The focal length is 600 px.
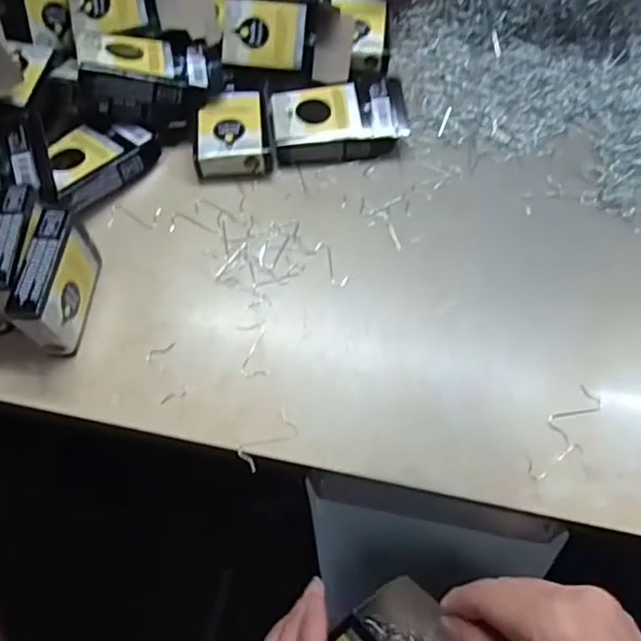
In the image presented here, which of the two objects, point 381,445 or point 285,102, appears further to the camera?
point 285,102

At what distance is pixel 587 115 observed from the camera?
0.460 m

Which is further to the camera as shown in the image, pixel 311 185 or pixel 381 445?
pixel 311 185

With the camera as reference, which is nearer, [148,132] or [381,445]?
[381,445]

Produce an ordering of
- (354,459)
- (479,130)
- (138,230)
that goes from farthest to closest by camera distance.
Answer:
(479,130) → (138,230) → (354,459)

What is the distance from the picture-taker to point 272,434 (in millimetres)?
348

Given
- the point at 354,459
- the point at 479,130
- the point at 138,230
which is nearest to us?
the point at 354,459

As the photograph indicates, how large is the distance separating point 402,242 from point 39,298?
0.231 m

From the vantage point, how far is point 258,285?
394 mm

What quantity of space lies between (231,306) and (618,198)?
0.286 metres

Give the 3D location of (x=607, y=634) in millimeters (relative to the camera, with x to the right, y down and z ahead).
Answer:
(121, 133, 256)

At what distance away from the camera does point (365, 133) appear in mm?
433

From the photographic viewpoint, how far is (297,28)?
17.46 inches

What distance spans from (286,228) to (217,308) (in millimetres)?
76

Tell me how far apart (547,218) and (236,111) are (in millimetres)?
237

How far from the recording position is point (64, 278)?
344 mm

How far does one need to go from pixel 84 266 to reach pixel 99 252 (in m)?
0.036

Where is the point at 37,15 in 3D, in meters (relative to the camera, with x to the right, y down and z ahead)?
(-0.211, -0.228, 0.438)

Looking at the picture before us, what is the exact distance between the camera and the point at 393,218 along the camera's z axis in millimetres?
420

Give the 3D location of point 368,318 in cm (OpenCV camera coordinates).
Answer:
(3.1, -0.1, 38.4)

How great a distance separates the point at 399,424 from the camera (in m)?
0.355

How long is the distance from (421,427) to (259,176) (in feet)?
0.699

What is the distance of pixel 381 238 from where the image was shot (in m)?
0.412
